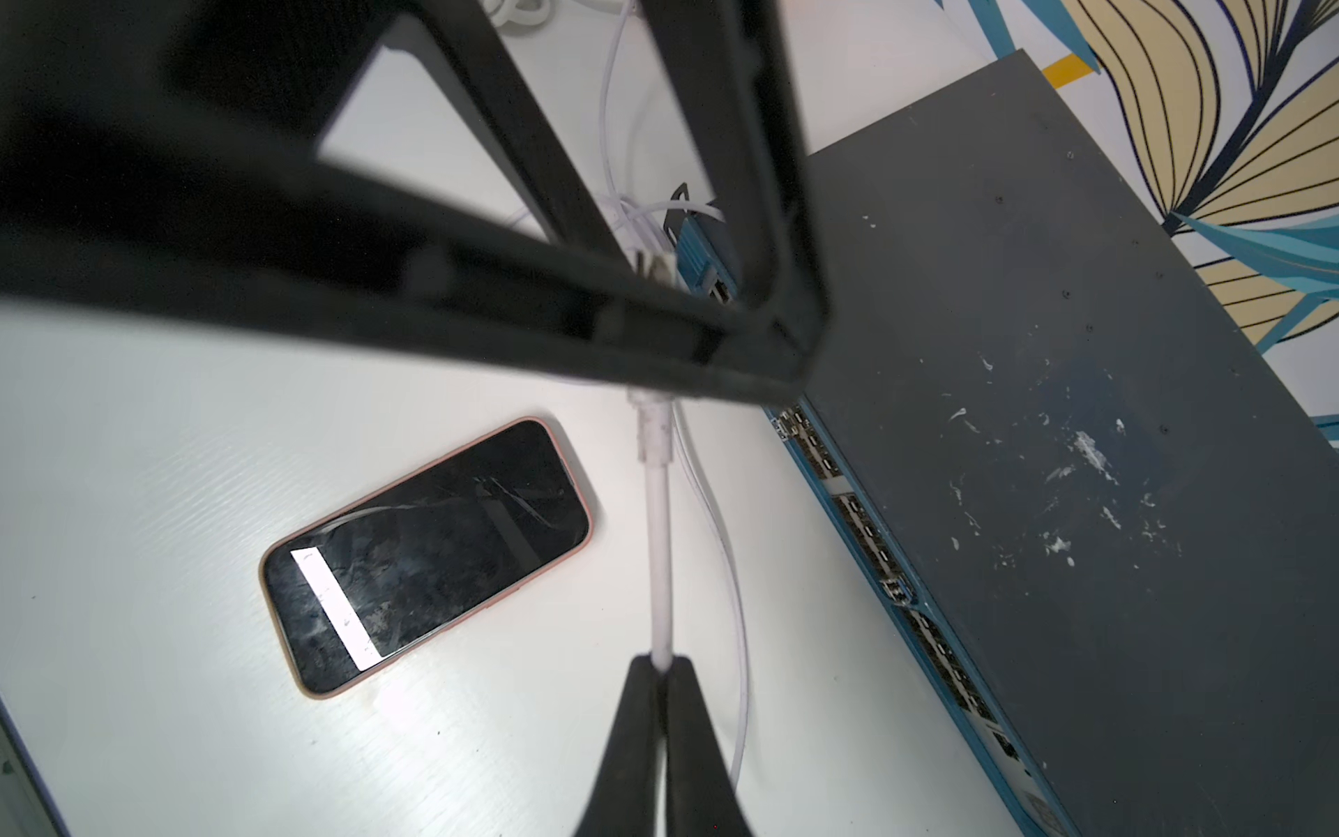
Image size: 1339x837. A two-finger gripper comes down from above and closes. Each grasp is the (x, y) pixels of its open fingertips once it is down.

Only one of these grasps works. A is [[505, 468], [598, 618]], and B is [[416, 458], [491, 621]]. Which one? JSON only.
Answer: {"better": "B", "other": "finger_hits_object"}

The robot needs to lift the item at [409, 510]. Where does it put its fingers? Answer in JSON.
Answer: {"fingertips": [[402, 463], [476, 632]]}

